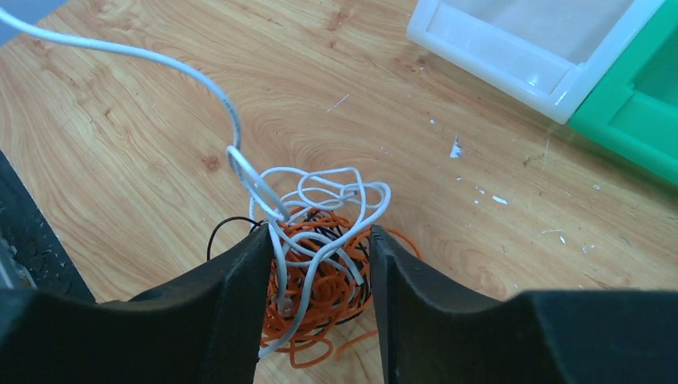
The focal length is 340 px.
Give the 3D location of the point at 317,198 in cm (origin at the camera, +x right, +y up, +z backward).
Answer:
(-1.2, -0.5, -22.6)

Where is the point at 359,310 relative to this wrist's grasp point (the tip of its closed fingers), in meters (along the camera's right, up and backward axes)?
(0.018, -0.042, -0.027)

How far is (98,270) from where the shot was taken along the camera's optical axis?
231 mm

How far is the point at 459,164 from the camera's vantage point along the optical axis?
8.63 inches

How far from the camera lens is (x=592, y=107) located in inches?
6.99

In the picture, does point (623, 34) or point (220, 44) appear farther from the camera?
point (220, 44)

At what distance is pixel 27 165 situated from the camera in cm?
29.2

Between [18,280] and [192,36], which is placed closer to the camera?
[18,280]

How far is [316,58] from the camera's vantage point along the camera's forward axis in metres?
0.288

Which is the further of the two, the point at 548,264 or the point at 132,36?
the point at 132,36

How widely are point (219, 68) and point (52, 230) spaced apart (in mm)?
183

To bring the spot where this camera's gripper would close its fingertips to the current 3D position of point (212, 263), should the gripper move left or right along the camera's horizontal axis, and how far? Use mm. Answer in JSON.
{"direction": "left", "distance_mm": 30}

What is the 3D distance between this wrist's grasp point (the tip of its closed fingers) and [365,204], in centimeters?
7.1

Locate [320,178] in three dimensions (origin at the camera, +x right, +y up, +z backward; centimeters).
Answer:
(-1.0, 0.8, -23.2)

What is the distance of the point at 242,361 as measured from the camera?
100 mm

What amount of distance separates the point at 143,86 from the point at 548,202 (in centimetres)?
33.6

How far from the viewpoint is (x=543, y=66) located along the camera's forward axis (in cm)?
19.1

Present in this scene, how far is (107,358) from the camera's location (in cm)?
4.6

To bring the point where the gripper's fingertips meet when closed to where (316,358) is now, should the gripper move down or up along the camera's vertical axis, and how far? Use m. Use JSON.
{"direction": "down", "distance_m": 0.070}

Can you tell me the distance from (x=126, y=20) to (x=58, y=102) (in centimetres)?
11.5

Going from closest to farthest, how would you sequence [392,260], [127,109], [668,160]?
[392,260]
[668,160]
[127,109]

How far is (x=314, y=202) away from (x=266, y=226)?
0.265 ft

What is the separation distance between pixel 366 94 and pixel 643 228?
0.611 ft

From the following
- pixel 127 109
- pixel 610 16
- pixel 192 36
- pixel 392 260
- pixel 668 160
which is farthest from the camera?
pixel 192 36

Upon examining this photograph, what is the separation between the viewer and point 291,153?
247 millimetres

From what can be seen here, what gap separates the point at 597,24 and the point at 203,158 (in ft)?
1.005

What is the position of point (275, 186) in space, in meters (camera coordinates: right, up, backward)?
(-0.041, 0.003, -0.237)
